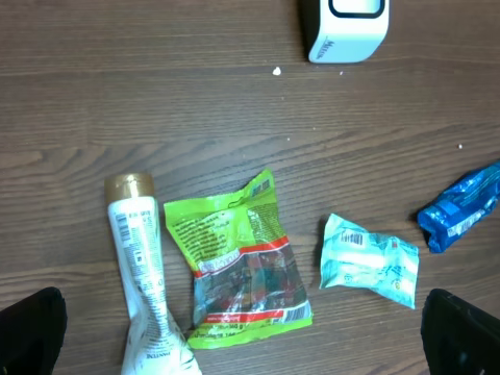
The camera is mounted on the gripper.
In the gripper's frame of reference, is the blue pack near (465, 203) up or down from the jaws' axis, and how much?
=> down 5.2 in
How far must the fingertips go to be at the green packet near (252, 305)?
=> 10.3 in
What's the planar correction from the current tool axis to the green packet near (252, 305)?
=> right 0.6 in and down 7.3 in
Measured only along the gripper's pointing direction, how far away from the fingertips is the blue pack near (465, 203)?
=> 11.9 in
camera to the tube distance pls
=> 11.8 in
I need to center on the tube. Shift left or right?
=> left
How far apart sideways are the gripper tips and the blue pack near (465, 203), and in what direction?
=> right 11.3 in
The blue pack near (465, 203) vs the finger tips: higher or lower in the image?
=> higher
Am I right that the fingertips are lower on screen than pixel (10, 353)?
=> no
